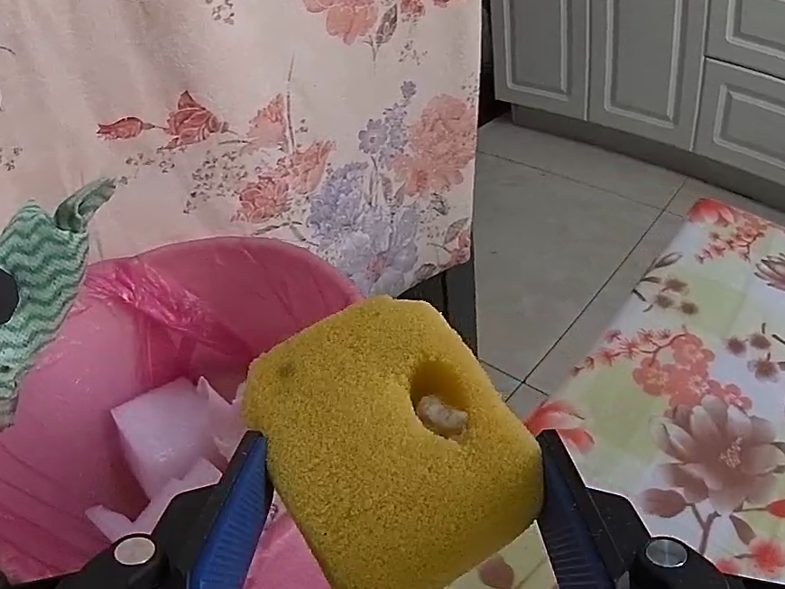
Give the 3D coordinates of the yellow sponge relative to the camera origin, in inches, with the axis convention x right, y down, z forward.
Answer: (0.0, 1.5, 4.1)
